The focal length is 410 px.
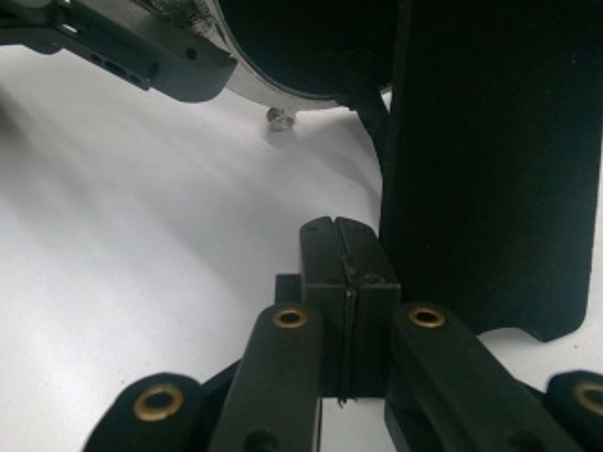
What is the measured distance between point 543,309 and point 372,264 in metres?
0.066

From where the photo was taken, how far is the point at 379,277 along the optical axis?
73 millimetres

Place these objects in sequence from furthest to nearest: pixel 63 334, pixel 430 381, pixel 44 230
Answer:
1. pixel 44 230
2. pixel 63 334
3. pixel 430 381

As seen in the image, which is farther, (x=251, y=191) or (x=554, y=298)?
(x=251, y=191)

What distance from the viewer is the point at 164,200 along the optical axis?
153mm

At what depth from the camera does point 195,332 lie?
0.406 ft

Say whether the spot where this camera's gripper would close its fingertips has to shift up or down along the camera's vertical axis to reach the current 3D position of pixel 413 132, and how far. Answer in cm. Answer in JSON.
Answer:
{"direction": "up", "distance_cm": 2.9}

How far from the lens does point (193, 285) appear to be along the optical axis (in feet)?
0.436

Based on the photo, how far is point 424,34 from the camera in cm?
9.6

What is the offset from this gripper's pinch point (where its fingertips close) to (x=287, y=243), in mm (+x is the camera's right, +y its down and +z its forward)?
(-13, 0, 29)

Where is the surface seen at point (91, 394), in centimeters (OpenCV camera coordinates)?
(-5.9, 4.7, 11.4)

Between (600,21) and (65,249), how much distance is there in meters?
0.174

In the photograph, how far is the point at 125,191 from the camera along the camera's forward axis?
0.156m

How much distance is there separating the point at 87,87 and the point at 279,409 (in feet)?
0.644

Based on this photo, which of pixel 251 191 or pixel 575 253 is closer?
pixel 575 253

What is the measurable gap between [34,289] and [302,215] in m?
0.092

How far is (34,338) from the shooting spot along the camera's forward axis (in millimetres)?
123

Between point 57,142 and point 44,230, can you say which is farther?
point 57,142

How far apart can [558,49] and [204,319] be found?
12.2 cm

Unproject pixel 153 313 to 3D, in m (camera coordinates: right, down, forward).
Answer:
(-0.046, 0.027, 0.127)

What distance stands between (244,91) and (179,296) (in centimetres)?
7.1

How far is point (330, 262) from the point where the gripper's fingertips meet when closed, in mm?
32

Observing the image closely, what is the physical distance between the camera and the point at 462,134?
10.2 cm

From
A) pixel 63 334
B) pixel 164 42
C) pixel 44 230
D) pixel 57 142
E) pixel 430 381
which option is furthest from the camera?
pixel 57 142

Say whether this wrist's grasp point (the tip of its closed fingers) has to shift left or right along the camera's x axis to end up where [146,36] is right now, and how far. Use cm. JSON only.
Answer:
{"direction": "left", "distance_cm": 4.5}

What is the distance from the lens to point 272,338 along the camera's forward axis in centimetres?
6.1

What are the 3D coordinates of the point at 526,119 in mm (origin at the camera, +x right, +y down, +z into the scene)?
(58, -27, 105)
